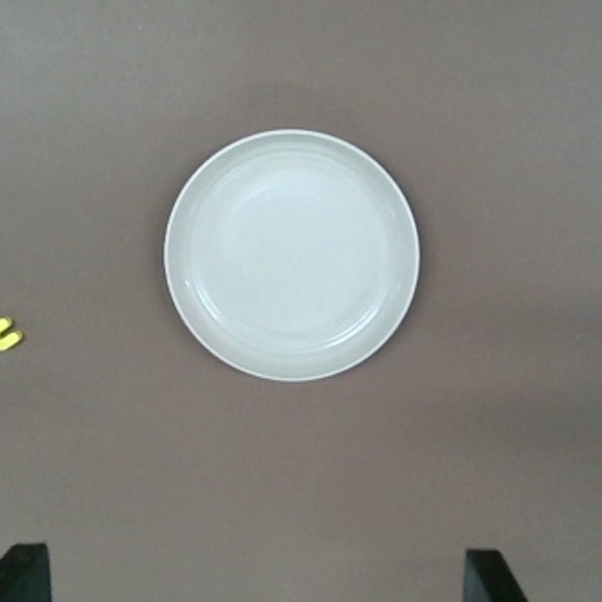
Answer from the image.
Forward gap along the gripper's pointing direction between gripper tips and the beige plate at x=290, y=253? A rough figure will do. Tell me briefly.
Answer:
Around 417 mm to go.
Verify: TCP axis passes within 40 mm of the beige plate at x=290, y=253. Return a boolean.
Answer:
false
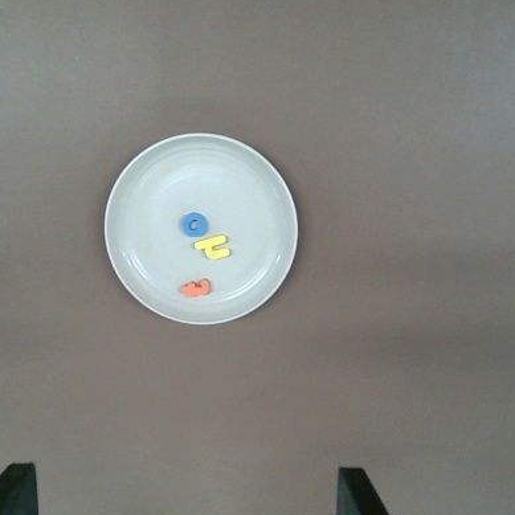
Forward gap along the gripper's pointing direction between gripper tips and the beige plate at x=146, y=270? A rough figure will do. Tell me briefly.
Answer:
Around 406 mm to go.
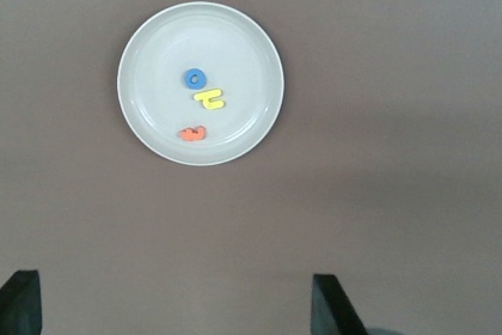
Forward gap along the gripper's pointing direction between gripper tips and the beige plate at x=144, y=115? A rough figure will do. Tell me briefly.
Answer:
Around 422 mm to go.
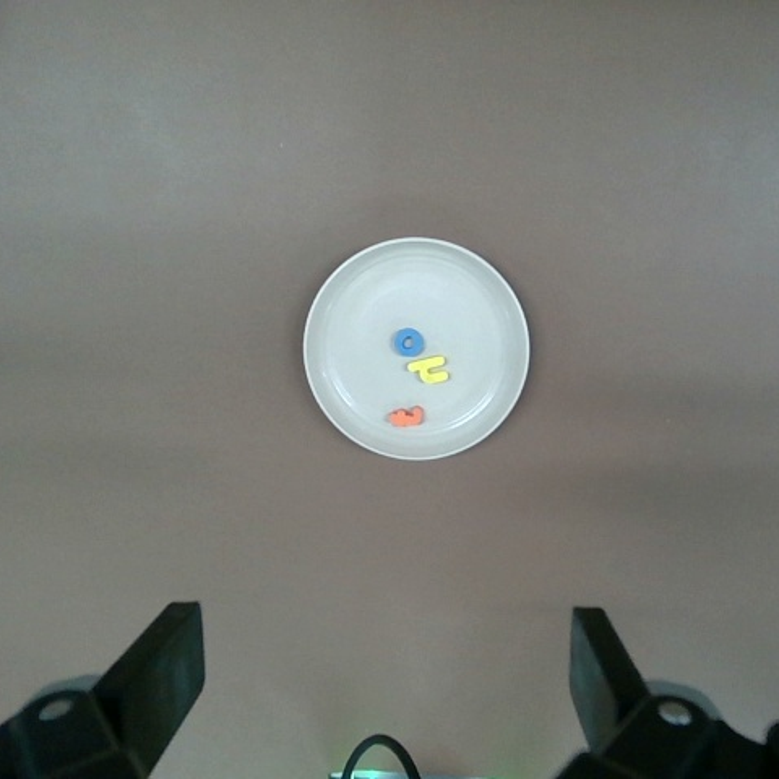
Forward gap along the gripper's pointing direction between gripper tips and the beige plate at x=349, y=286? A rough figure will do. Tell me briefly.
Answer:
Around 407 mm to go.
